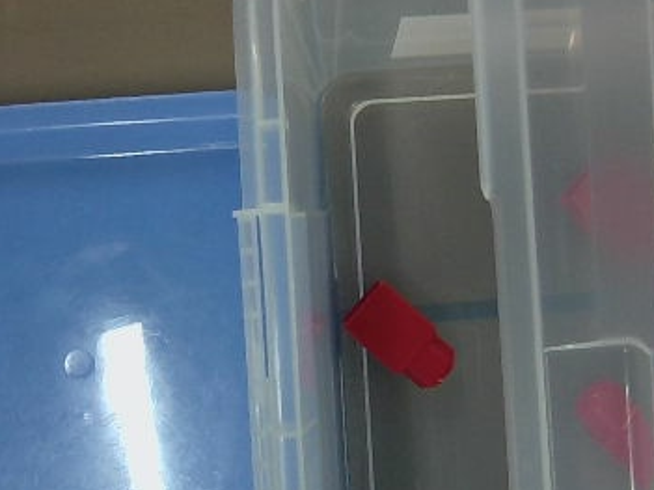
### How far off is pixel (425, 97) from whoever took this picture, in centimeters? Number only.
46.4

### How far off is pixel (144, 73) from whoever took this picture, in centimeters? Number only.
46.5

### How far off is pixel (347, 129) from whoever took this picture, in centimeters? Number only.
46.5

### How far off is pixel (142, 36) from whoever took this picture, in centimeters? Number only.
46.5

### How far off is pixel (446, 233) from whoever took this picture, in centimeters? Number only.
46.5

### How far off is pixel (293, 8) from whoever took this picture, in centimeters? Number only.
32.1

